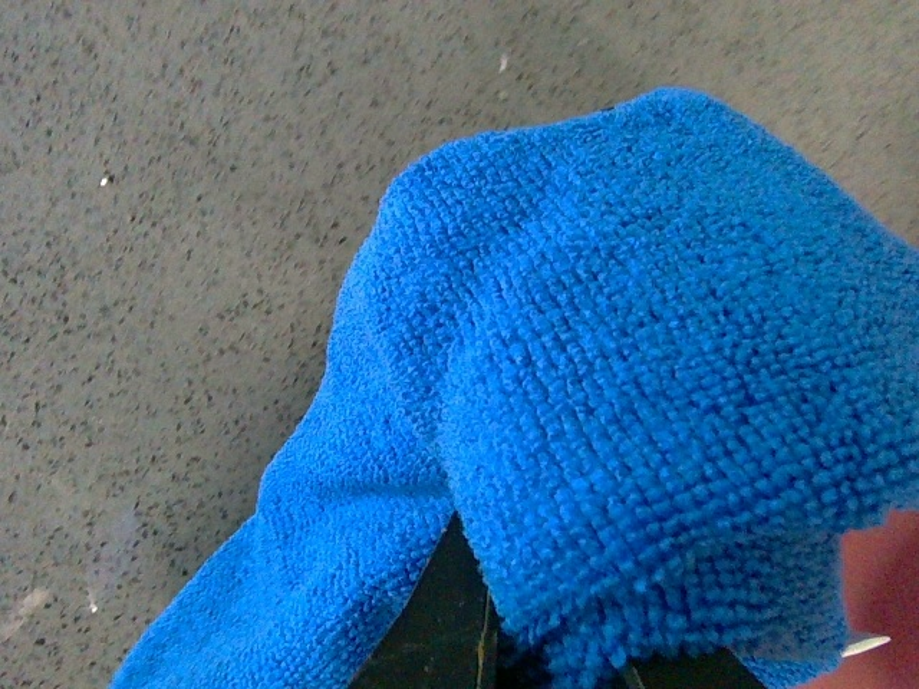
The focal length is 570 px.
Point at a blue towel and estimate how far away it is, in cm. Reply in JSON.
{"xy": [623, 340], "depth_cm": 6.3}
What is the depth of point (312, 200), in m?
0.230
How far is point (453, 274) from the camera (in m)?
0.076
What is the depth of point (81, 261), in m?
0.214
